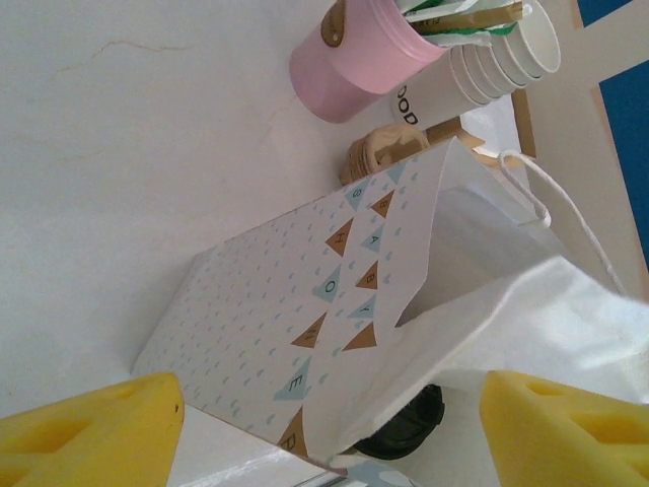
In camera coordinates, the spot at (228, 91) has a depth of 40.3 cm.
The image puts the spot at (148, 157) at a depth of 34.2 cm.
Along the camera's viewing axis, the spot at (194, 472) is 31.2 cm out.
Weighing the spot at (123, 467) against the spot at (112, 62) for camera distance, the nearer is the spot at (123, 467).
